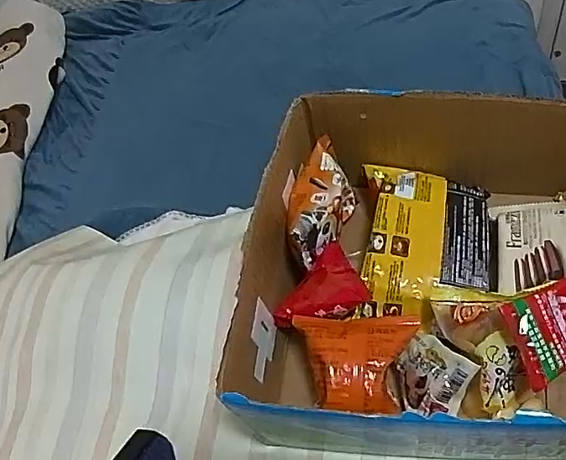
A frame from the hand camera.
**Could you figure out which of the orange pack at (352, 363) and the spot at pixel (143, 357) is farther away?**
spot at pixel (143, 357)

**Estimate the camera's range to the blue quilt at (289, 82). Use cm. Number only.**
113.3

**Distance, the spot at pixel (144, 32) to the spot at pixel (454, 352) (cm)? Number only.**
136.5

